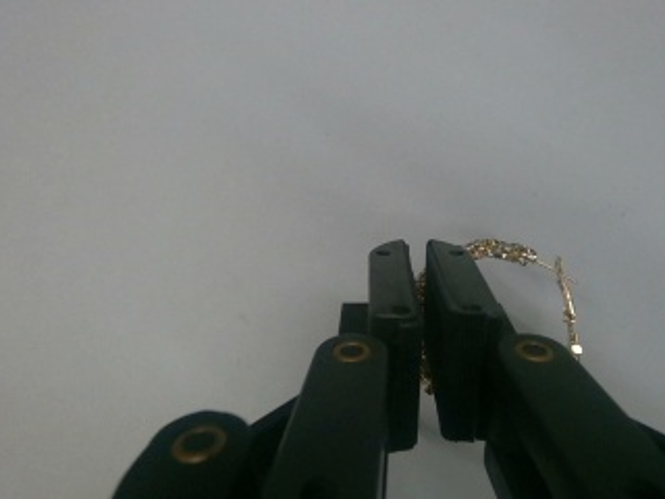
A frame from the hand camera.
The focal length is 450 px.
Of the spot at <331, 354> and the spot at <119, 177>, nearest the camera position is the spot at <331, 354>.
Looking through the camera, the spot at <250, 387> is about 128 millimetres away.
The estimated depth of the spot at <127, 252> from the camera is 144 millimetres.
The spot at <111, 57> appears at a camera distance of 169 millimetres.
The spot at <194, 389> and the spot at <479, 177> sit about 107 millimetres from each other.
